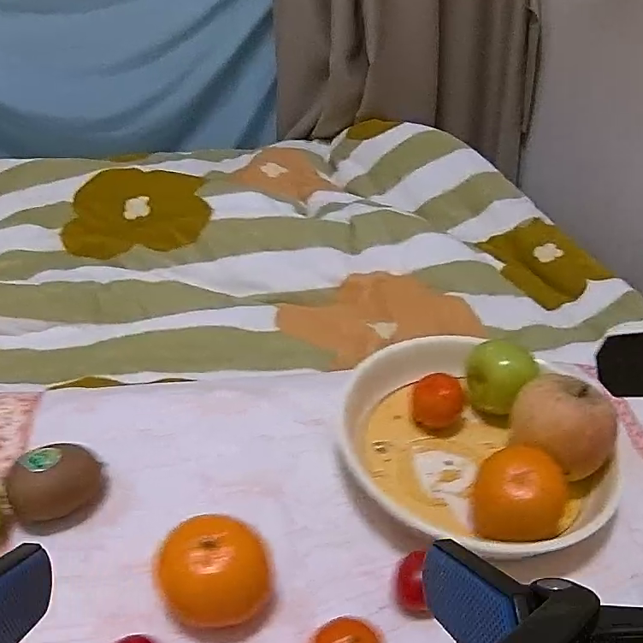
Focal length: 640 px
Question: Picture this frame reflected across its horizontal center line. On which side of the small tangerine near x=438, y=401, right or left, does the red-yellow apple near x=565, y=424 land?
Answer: Right.

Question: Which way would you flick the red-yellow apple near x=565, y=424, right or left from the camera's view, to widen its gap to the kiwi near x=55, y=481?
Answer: Right.

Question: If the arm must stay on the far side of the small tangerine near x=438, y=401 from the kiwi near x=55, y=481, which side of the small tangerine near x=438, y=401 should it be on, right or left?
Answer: Right.

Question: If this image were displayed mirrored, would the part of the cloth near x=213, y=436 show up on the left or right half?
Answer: Right.

